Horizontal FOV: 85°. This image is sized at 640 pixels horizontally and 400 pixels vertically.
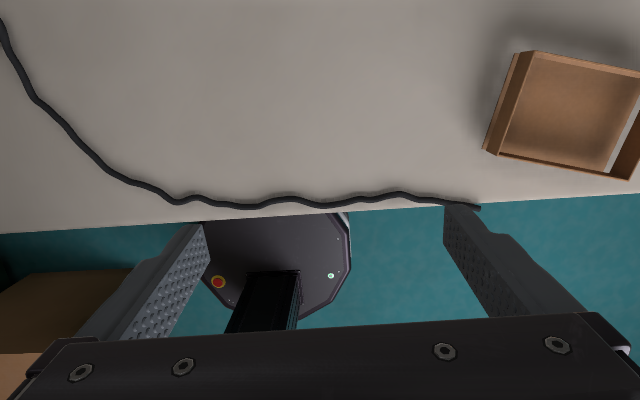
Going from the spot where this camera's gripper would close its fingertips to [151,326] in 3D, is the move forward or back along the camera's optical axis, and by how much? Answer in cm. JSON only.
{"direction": "back", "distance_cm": 5.0}

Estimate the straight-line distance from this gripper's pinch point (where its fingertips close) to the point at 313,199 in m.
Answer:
0.377

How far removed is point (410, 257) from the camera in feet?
4.549

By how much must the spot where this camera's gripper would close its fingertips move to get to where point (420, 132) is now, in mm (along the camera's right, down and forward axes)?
(142, -112, 335)

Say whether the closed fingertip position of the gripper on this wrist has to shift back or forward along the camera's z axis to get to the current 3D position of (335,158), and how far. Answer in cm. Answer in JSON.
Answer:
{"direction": "forward", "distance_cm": 35.4}

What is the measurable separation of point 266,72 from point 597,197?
1.354 m

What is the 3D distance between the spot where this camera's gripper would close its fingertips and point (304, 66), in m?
0.371

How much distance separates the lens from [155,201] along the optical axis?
1.813 ft

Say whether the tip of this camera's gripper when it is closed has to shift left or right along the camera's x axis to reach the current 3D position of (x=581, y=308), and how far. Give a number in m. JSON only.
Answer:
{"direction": "right", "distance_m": 0.066}

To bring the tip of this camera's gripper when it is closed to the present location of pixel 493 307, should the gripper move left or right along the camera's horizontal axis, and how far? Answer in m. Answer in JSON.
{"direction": "right", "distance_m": 0.055}

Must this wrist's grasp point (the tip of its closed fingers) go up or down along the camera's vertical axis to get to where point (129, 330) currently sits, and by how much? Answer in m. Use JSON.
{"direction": "down", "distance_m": 0.022}

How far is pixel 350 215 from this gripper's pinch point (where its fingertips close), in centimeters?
118.3

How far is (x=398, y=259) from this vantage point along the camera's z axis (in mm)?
1392

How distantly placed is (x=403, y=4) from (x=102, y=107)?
1.454 feet

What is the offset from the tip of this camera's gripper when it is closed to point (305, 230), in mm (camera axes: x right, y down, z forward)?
(-47, 79, 920)

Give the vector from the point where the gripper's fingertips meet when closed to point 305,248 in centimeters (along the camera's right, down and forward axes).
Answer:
(-4.7, 13.8, 94.1)

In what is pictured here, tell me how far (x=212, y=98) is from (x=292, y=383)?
491 millimetres

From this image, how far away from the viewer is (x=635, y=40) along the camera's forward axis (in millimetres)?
448

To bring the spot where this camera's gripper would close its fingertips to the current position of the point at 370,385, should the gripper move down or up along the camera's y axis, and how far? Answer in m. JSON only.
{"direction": "down", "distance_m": 0.017}

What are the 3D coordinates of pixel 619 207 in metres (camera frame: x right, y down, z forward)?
(1.100, 0.028, 1.281)
